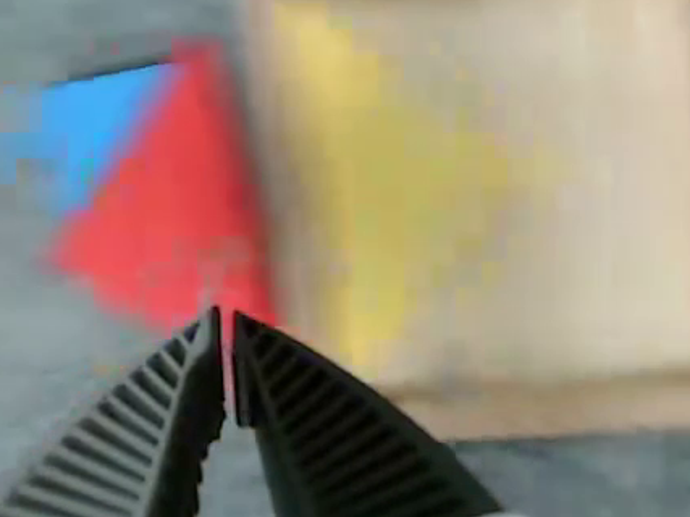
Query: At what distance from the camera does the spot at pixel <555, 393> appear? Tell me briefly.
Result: The spot at pixel <555, 393> lies at roughly 6.8 inches from the camera.
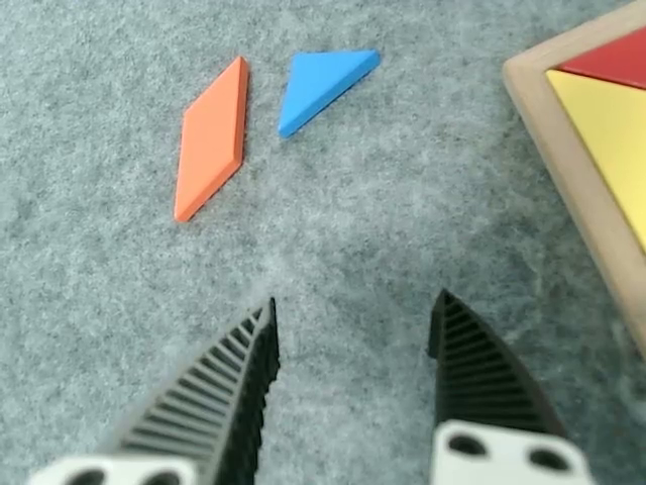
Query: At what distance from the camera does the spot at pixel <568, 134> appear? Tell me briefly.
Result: The spot at pixel <568, 134> lies at roughly 5.7 inches from the camera.
